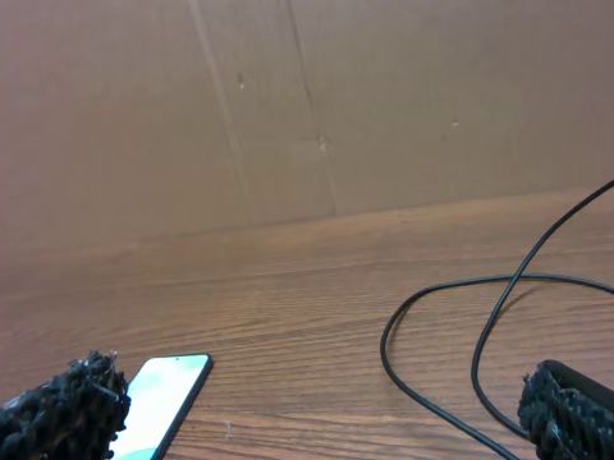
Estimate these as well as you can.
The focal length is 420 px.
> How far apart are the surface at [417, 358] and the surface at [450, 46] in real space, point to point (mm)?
about 393 mm
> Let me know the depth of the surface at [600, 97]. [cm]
about 49.0 cm
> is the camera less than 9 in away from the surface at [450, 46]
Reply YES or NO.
NO
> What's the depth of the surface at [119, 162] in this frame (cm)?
about 73.3 cm
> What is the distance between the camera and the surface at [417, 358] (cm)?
about 34.4 cm
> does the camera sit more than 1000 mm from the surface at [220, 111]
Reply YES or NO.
NO
